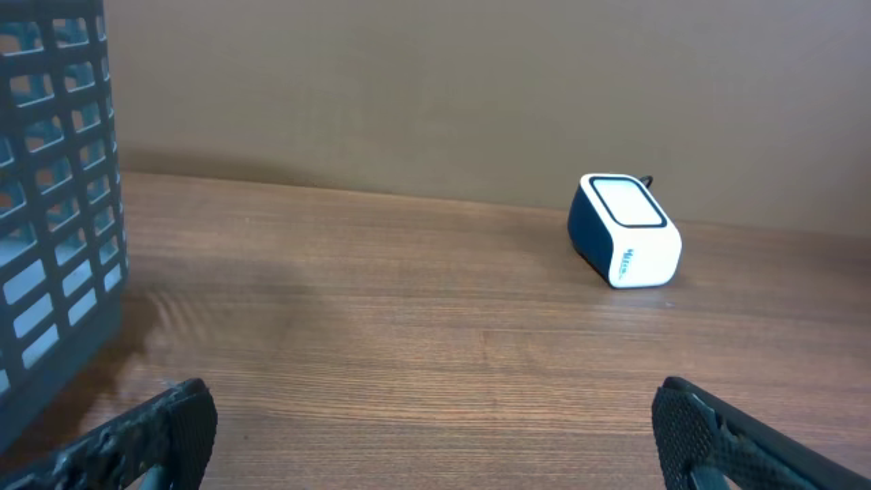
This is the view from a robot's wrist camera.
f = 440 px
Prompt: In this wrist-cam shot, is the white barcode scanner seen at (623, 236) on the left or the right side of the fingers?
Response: Right

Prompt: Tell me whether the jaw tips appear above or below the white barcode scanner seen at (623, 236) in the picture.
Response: Below

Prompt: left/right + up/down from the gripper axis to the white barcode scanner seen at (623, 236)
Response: Right by 19.5 cm; down by 12.0 cm

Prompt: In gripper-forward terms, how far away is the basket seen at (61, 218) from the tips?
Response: 14.7 cm

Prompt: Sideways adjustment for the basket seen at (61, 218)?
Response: Left by 20.2 cm

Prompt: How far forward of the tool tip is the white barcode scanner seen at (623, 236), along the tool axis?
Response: 34.6 cm

